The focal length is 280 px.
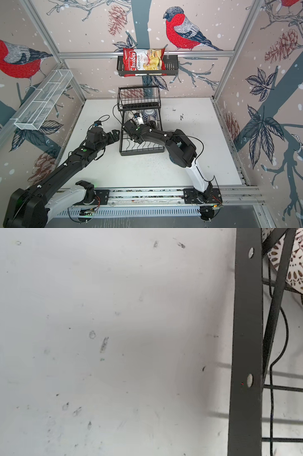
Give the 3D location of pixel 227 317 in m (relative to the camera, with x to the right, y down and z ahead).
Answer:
(0.069, -0.021, 0.253)

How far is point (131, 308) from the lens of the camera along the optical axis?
245 mm

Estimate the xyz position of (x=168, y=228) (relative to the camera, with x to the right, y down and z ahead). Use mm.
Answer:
(16, -100, 271)

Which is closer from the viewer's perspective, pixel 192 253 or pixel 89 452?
pixel 89 452

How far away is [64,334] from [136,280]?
6.6cm

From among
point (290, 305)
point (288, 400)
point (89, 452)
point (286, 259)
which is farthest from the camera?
point (290, 305)

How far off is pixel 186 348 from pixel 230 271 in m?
0.09

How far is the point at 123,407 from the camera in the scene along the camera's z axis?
223 millimetres

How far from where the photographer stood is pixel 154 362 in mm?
235

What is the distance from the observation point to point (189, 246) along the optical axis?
0.882ft

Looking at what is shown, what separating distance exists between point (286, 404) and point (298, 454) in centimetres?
3.9

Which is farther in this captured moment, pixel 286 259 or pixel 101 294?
pixel 101 294

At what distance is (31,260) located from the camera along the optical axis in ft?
0.81

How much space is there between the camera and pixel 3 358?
22.5 cm

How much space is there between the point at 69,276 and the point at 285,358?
7.62 inches

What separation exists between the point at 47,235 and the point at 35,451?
5.76 inches

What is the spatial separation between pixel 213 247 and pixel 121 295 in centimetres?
10.1

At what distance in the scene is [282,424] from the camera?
0.23 m

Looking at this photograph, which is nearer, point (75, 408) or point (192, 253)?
point (75, 408)

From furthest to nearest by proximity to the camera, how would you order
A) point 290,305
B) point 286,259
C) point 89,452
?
point 290,305 → point 89,452 → point 286,259

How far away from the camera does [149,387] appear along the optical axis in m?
0.23

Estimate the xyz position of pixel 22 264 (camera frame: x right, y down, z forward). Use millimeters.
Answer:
(-88, -54, 244)

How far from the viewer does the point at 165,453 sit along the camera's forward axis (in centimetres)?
21.8
